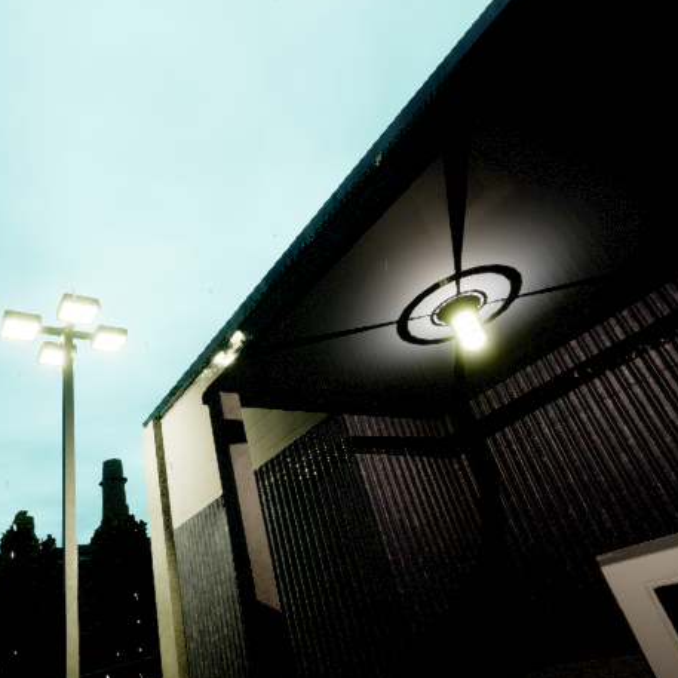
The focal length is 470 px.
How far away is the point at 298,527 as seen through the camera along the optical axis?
6462mm

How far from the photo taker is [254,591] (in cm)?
378

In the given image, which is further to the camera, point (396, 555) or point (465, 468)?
point (465, 468)

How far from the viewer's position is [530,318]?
529 centimetres

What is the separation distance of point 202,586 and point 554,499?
239 inches

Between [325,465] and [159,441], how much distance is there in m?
5.54

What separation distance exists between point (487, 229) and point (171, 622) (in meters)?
8.80

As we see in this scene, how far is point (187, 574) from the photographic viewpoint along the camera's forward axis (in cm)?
860

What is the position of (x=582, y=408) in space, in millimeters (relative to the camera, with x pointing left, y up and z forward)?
(-2974, -881, 5953)

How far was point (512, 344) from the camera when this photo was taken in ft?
18.9

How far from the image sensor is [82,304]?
9.53 m

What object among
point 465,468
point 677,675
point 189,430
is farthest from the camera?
point 189,430

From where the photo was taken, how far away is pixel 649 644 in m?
5.12

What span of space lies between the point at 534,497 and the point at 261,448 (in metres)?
3.98

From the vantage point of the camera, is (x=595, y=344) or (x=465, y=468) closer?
(x=595, y=344)

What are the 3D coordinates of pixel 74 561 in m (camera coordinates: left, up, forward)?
(4.60, -3.88, 7.82)

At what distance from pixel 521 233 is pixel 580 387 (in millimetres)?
2970

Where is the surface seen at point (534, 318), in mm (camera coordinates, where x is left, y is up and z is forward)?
(-2122, 206, 5321)

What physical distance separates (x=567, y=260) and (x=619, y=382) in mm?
2113

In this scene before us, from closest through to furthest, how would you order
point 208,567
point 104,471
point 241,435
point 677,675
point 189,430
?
1. point 241,435
2. point 677,675
3. point 208,567
4. point 189,430
5. point 104,471

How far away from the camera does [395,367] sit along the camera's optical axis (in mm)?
5381

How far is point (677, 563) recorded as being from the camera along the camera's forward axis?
5087 millimetres

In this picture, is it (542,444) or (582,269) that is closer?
(582,269)
